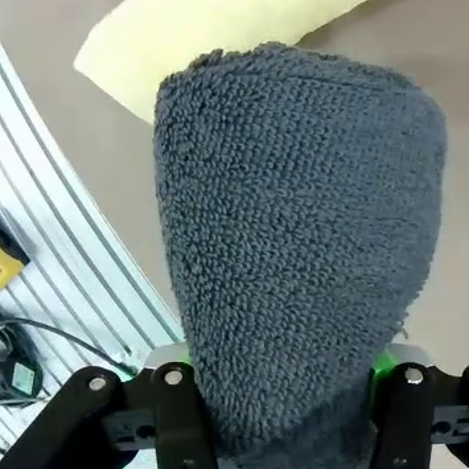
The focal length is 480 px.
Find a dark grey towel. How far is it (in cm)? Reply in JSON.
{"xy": [299, 159], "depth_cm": 9.6}
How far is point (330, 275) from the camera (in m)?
0.100
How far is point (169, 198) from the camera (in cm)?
9.9
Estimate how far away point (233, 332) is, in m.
0.099
